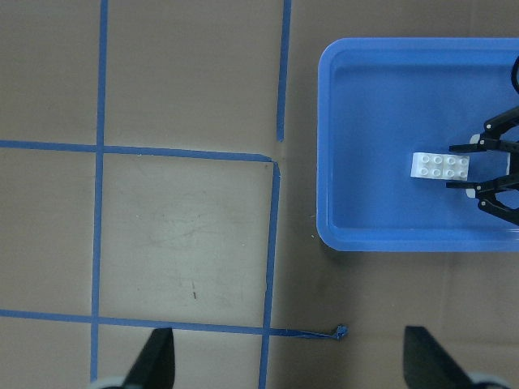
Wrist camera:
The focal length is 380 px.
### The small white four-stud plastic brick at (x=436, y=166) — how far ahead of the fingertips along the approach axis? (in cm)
32.7 cm

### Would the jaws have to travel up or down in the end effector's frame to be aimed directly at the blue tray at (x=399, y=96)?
up

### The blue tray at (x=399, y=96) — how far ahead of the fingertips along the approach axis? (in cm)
34.8 cm

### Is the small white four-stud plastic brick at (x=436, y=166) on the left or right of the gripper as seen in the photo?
right

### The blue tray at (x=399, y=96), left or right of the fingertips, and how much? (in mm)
right by 168 mm

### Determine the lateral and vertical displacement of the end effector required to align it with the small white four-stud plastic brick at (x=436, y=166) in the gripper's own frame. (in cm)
right by 21.1 cm; up by 6.1 cm

